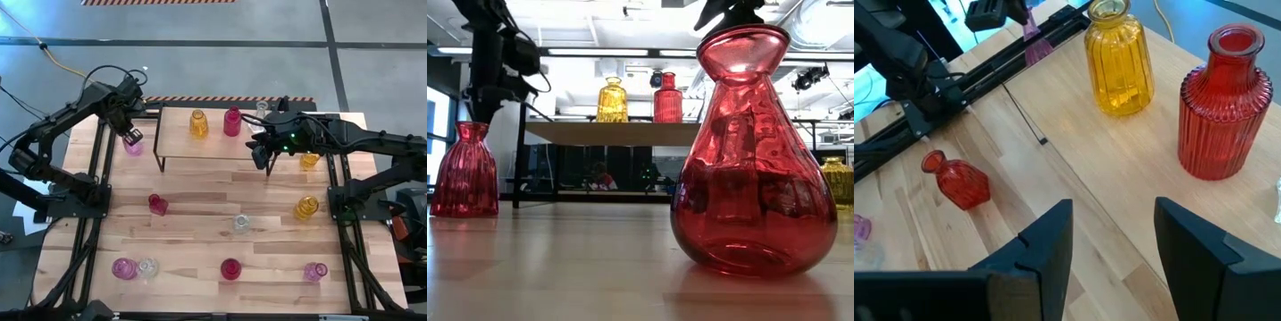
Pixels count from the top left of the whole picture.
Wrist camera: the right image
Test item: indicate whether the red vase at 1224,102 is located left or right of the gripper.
right
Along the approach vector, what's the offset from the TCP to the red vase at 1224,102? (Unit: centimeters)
9.5
